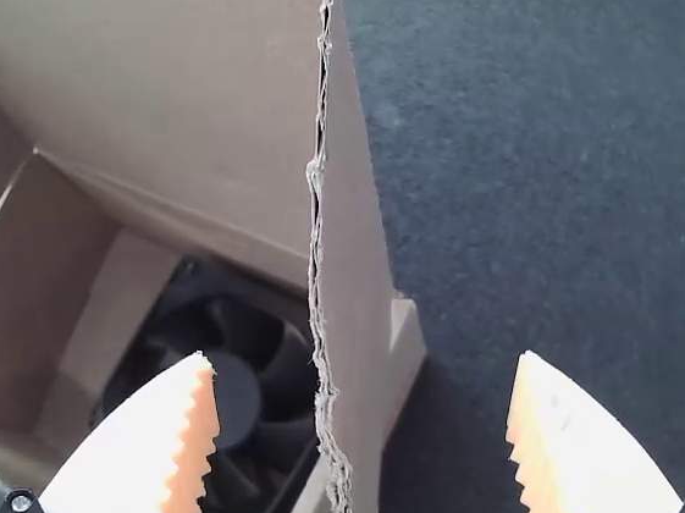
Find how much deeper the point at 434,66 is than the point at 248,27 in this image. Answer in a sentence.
How much farther the point at 434,66 is than the point at 248,27 from the camera: 8.3 inches.
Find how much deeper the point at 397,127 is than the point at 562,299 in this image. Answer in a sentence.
How much farther the point at 397,127 is than the point at 562,299 from the camera: 1.7 inches.
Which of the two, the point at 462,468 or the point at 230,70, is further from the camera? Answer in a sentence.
Depth comparison of the point at 462,468 and the point at 230,70: the farther is the point at 462,468.
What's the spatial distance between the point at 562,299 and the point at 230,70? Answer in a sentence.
The Euclidean distance from the point at 562,299 to the point at 230,70 measures 7.7 inches.
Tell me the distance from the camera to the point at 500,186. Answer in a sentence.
The estimated depth of the point at 500,186 from the camera is 12.0 inches.
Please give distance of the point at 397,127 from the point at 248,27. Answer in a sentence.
The distance separating the point at 397,127 and the point at 248,27 is roughly 8.2 inches.
